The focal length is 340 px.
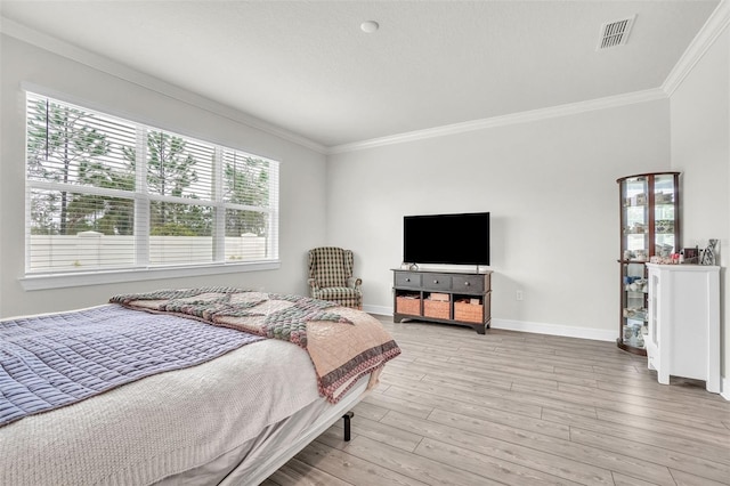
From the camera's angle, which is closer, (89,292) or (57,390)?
(57,390)

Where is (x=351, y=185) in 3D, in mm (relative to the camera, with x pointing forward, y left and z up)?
(5574, 217, 953)

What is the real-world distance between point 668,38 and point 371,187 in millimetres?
3642

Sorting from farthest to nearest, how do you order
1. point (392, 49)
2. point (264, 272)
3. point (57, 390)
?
point (264, 272) > point (392, 49) > point (57, 390)

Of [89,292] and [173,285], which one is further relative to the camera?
[173,285]

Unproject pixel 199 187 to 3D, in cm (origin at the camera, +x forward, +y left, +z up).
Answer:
(387, 191, 64)

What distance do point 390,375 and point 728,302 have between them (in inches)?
99.6

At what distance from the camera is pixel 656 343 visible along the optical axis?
280 centimetres

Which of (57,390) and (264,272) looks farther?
(264,272)

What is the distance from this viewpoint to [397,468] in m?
1.68

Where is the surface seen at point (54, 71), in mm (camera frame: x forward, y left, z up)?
(2736, 2523, 1394)

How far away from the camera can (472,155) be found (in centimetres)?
458

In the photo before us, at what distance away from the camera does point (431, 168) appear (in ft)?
16.0

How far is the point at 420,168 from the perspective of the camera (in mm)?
4969

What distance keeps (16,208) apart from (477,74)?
4.01m

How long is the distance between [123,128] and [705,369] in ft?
17.4

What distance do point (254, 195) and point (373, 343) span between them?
10.8 feet

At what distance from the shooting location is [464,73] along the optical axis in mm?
3225

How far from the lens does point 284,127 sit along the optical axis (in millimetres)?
4750

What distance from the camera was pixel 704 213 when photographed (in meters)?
2.76

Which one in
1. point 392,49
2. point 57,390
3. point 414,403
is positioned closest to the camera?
point 57,390

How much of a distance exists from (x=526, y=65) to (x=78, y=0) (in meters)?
3.51

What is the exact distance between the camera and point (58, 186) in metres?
2.76
